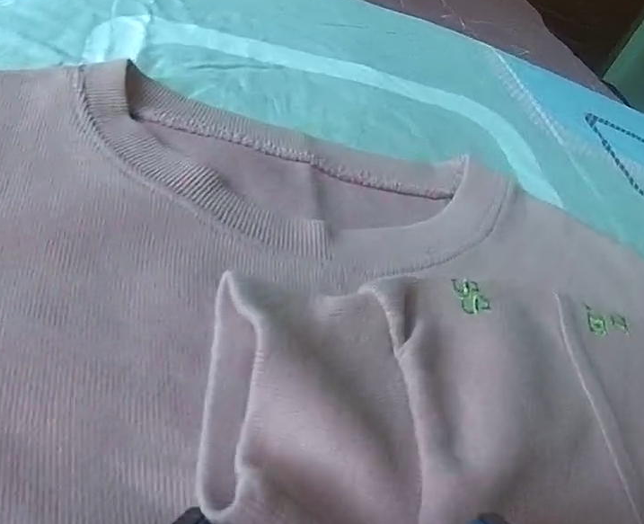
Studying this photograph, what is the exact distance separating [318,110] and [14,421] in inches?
8.72

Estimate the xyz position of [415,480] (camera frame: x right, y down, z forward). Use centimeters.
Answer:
(2.4, 5.5, 16.3)

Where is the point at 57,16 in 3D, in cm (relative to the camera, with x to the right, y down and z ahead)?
(-13.1, -12.6, 30.2)

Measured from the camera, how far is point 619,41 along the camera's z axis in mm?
3191

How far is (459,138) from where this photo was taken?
36.2 cm

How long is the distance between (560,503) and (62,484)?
143 mm

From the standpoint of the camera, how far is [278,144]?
0.28 metres

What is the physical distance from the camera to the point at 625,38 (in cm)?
318.4

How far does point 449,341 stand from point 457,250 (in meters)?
0.07

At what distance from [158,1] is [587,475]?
0.32 metres

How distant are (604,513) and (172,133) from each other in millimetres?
209

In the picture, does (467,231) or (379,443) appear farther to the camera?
(467,231)

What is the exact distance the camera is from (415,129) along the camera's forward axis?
1.138ft

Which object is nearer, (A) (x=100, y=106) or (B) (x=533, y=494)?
(B) (x=533, y=494)

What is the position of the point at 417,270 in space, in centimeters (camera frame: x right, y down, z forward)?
(3.6, 0.3, 25.1)

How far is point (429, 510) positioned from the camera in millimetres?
159

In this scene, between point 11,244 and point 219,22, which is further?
point 219,22

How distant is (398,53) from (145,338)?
11.80 inches

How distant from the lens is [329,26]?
0.41 meters

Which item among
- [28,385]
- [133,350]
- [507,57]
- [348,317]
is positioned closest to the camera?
[28,385]

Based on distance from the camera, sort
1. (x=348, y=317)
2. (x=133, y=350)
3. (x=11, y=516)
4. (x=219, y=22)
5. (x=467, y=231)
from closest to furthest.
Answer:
(x=11, y=516)
(x=133, y=350)
(x=348, y=317)
(x=467, y=231)
(x=219, y=22)

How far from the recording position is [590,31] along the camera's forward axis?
10.259 ft

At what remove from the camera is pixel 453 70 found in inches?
17.08
